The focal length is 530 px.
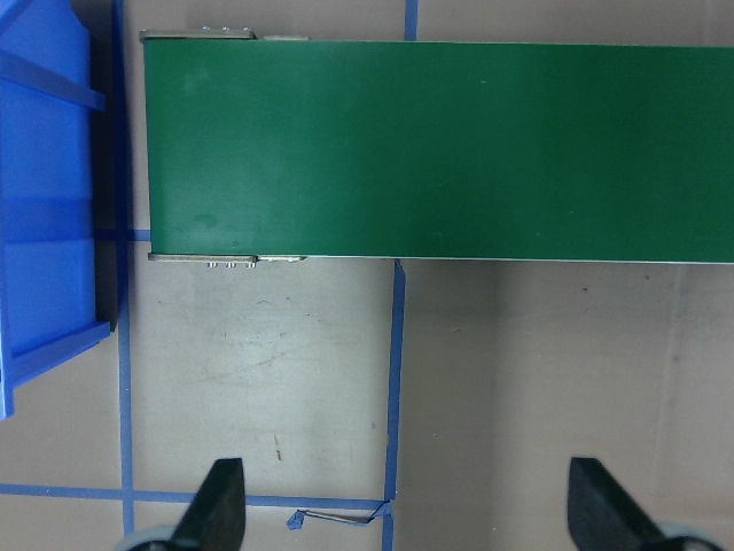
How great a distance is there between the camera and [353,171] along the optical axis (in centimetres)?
38.2

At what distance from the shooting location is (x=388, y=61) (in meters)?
0.371

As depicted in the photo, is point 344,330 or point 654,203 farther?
point 344,330

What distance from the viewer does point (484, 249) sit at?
38.8 centimetres

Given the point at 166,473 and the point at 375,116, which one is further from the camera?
the point at 166,473

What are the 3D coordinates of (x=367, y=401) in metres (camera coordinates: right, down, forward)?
(-0.002, 0.110, 0.474)

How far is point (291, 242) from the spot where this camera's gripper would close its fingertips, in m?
0.252

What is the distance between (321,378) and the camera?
1.549 ft

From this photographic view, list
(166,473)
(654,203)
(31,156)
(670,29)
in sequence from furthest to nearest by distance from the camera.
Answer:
(166,473) → (670,29) → (654,203) → (31,156)

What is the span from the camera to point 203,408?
476mm

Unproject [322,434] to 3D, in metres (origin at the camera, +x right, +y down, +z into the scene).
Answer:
(-0.042, 0.141, 0.479)

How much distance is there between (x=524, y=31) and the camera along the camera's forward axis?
17.08 inches

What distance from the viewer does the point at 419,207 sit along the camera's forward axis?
384 millimetres

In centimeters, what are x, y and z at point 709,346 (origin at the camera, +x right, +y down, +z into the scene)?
(29.8, 6.0, 46.7)

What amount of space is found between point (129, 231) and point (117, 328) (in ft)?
0.285

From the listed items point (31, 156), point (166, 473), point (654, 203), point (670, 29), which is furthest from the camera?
point (166, 473)

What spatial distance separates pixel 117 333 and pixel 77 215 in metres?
0.109

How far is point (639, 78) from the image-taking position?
373 mm

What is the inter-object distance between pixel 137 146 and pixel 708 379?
0.535 m

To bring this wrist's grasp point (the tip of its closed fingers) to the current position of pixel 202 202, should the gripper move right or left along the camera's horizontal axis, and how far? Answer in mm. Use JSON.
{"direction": "left", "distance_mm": 133}

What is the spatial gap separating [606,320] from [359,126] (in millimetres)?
272

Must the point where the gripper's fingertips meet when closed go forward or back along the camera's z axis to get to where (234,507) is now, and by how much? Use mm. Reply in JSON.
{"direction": "back", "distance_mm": 25}

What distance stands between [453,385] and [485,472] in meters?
0.087

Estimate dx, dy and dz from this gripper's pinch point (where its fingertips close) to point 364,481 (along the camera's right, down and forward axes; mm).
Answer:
(-18, 128, 324)

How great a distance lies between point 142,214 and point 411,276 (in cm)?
23.6

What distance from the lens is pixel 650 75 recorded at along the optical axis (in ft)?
1.223

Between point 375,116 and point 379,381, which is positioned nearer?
point 375,116
